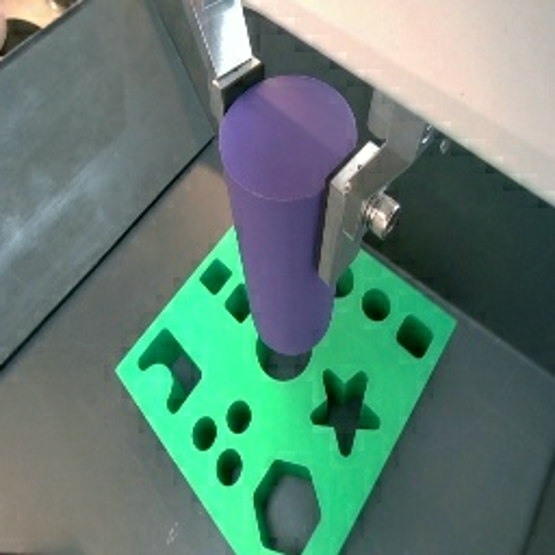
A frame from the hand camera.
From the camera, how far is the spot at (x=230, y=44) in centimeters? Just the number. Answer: 12.7
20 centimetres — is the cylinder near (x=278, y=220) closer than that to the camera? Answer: yes
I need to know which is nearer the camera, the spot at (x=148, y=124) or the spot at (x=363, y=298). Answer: spot at (x=363, y=298)
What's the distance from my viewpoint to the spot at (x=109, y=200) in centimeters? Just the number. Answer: 46.1
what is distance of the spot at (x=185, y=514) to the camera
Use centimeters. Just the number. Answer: 31.6
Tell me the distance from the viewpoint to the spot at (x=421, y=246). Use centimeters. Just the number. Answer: 35.4
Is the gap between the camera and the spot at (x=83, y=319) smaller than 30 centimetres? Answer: no
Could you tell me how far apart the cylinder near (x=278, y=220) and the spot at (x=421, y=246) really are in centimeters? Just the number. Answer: 28.3
